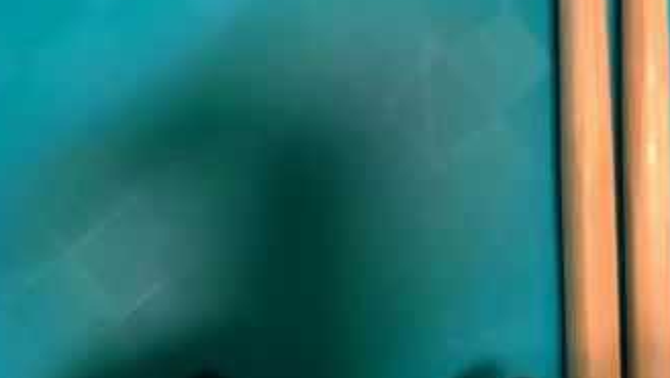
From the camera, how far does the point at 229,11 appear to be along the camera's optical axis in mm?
102

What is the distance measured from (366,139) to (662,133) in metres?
0.046

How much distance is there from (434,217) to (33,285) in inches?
2.38

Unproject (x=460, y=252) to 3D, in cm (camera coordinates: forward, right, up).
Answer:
(10.4, 2.0, -1.0)

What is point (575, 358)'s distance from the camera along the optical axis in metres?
0.100

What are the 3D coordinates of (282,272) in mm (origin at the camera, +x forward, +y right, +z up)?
(102, -8, -13)

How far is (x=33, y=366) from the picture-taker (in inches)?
3.91

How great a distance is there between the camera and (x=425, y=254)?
4.07 inches

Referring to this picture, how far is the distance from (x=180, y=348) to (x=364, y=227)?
1.29 inches

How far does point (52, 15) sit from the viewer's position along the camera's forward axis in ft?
0.328

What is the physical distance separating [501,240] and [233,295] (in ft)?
0.139

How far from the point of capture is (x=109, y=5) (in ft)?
0.330

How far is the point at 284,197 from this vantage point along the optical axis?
10.2 cm

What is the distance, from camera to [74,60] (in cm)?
10.0

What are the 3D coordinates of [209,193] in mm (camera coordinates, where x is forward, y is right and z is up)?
(101, -19, -1)

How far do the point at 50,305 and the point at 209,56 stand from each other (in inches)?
1.72

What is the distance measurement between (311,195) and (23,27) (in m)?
0.049

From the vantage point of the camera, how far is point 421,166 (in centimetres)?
10.3
